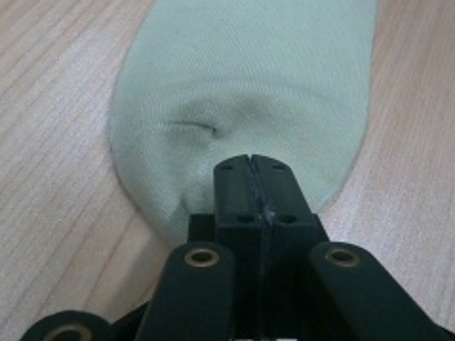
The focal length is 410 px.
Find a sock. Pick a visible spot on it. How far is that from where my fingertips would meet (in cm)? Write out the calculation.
Where the fingertips would meet: pixel (244, 206), depth ≈ 11.4 cm
Sock: pixel (244, 79), depth ≈ 12.1 cm
Ahead = object depth - fingertip depth = 12.1 - 11.4 = 0.7 cm
Right of the fingertips ≈ 0.1 cm
Down from the fingertips ≈ -3.7 cm
Straight-line distance = √(ahead² + right² + down²) = √(0.7² + 0.1² + (-3.7)²) = 3.8 cm
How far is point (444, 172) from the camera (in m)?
0.131
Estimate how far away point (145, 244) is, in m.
0.106
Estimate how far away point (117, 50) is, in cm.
13.3
